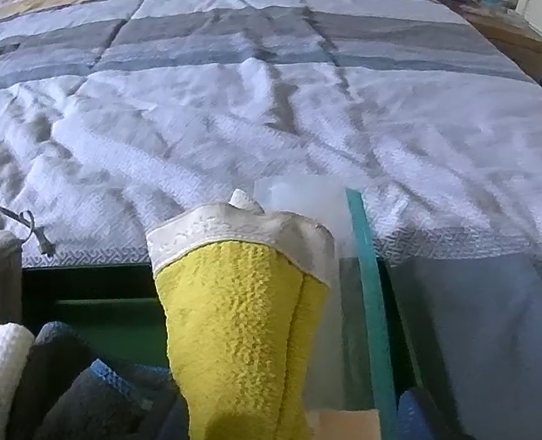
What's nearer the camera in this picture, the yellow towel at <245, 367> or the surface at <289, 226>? The yellow towel at <245, 367>.
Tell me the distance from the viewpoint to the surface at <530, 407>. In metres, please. ~0.196 m.
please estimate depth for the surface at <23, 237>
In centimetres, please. ~28.0 cm.
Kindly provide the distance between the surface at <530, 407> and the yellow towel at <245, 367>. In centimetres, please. ~17.9 cm.
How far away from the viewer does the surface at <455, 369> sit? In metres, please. ~0.212 m.
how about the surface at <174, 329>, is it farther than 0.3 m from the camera No.
